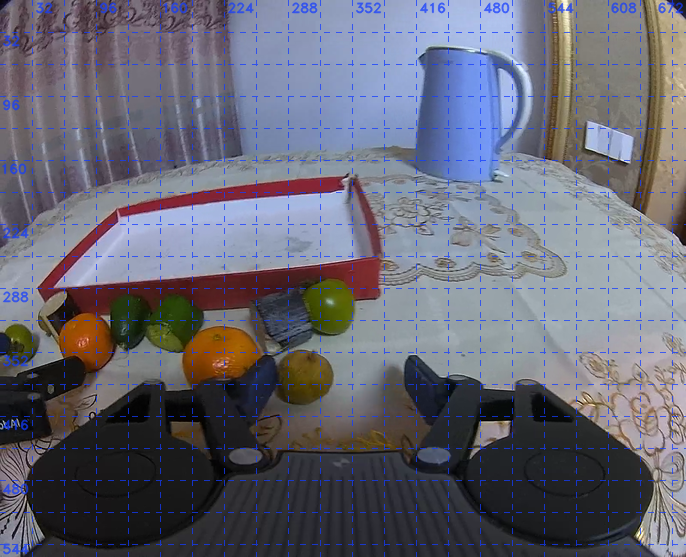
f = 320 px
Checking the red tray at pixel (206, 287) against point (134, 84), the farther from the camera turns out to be point (134, 84).
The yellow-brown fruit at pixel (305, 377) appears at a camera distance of 150 mm.
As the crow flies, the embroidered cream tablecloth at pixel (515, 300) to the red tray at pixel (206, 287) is 234 mm.
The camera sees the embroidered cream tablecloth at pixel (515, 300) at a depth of 229 mm.
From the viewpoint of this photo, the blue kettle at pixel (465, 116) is 433 mm away.
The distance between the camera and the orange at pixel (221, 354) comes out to 151 mm.
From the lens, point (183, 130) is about 1083 mm away.
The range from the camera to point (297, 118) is 1167 mm.
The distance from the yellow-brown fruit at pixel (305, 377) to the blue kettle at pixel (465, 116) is 475 mm.
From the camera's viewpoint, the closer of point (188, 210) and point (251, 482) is point (251, 482).
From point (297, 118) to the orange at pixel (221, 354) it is 1243 mm.
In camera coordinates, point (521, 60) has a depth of 722 mm.
